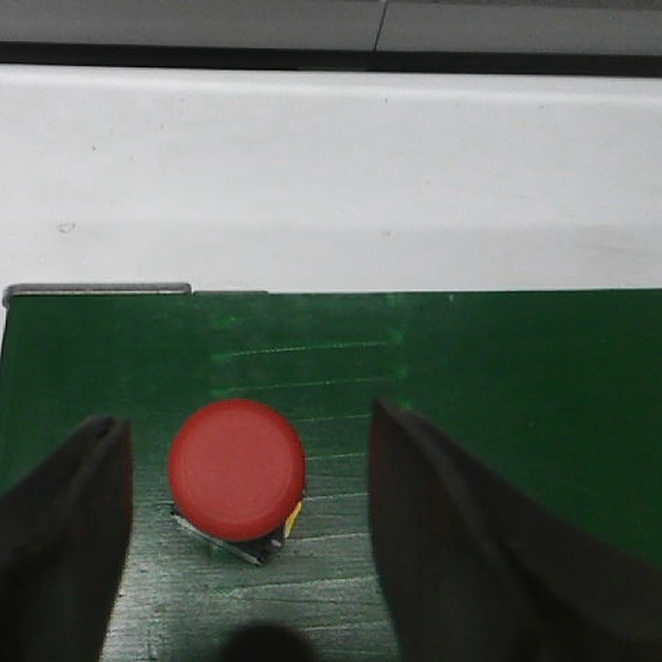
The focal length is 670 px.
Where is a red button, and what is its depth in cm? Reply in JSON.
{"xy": [237, 462], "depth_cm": 18.7}
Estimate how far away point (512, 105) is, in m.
0.42
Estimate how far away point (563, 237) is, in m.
0.39
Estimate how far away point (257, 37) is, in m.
0.42
